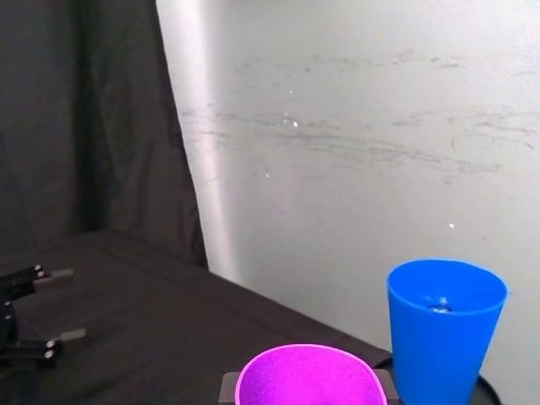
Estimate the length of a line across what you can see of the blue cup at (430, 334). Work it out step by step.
True size ≈ 5.2 cm
Edges: (390, 320), (485, 353)
Size in pixels = √((485 - 390)² + (353 - 320)²) = 101 px
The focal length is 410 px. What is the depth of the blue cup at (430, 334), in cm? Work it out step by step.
Depth = focal length × true size / size in pixels = 410 × 5.2 / 101 = 21.1 cm
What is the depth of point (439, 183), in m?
0.643
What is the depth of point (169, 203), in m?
0.942
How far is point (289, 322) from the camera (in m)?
0.506
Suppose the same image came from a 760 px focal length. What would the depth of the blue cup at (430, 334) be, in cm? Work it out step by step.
Depth = focal length × true size / size in pixels = 760 × 5.2 / 101 = 39.1 cm
